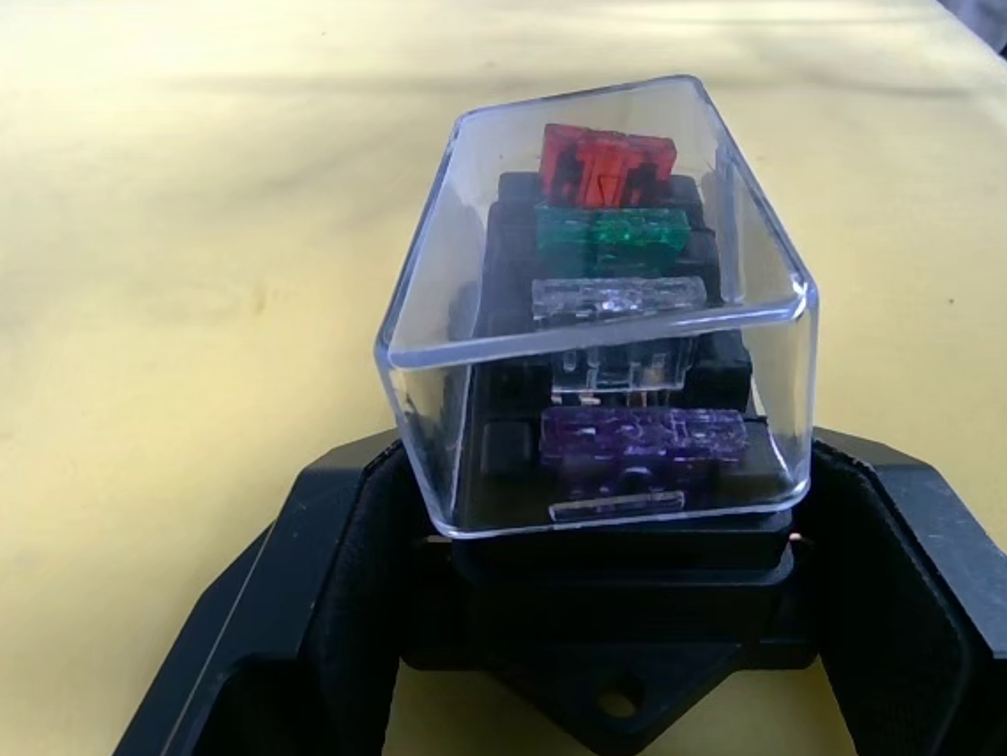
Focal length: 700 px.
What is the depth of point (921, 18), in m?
0.291
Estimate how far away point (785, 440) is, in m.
0.071
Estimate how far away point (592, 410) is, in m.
0.071
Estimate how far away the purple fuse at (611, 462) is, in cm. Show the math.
Real size ≈ 1.9 cm
Endpoints: (543, 462), (739, 462)
Size in the image = 739 - 543 = 196 px
Depth = focal length * real size / size in the image = 700 * 1.9 / 196 = 6.8 cm
